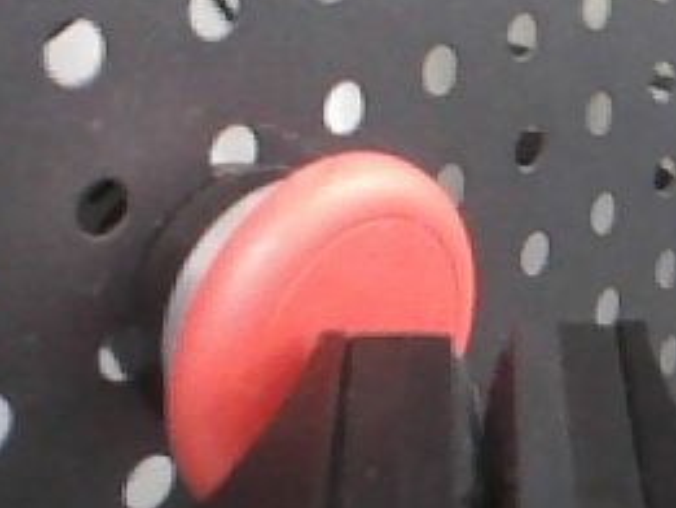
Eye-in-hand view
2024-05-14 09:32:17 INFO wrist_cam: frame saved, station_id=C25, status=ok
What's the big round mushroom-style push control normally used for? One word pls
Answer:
Stopping
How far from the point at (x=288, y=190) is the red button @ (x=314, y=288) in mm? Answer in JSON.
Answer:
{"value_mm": 10}
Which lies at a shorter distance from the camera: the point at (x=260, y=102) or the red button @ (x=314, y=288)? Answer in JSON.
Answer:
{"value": "red button @ (x=314, y=288)"}
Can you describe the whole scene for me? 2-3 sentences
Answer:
A round red push button with a pale ring behind its cap is mounted on a dark panel full of holes. Light shows through many of the holes, while a few look dark. Two black gripper fingers come up from the bottom of the frame, one of them overlapping the button.
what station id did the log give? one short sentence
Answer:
The station id in the log is C25.
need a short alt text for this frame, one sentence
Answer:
Black gripper fingers in front of a red button on a dark perforated panel.
